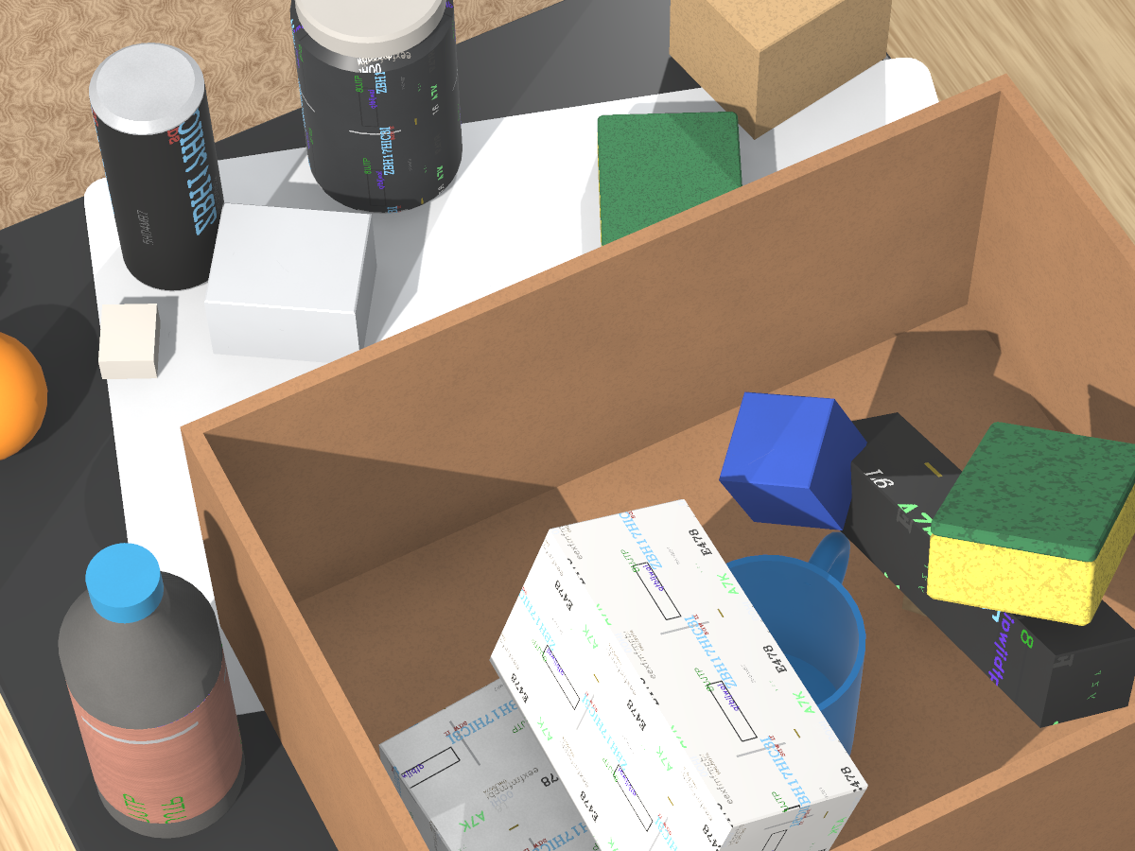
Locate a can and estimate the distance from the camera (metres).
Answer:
(159, 163), 1.557 metres

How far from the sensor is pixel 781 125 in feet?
5.57

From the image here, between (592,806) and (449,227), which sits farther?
(449,227)

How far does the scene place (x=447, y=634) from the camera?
1541mm

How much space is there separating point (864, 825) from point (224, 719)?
0.936 feet

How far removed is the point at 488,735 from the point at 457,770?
2.1cm

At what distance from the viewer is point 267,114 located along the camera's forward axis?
217.5 centimetres

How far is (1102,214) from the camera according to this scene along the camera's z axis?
1458 mm

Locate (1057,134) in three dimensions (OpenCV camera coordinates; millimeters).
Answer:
(359, -213, 2477)

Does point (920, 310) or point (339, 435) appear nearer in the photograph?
point (339, 435)

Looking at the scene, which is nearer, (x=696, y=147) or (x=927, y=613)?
(x=927, y=613)

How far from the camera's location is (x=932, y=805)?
130.8 cm

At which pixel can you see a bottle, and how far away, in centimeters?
[151, 695], 138.7 centimeters

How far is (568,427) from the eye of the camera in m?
1.54

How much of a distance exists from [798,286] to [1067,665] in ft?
0.84

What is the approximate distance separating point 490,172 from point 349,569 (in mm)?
243

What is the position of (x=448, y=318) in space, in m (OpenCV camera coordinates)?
(-0.050, -0.045, 1.433)

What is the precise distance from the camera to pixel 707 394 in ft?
5.19

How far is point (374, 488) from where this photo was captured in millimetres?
1504
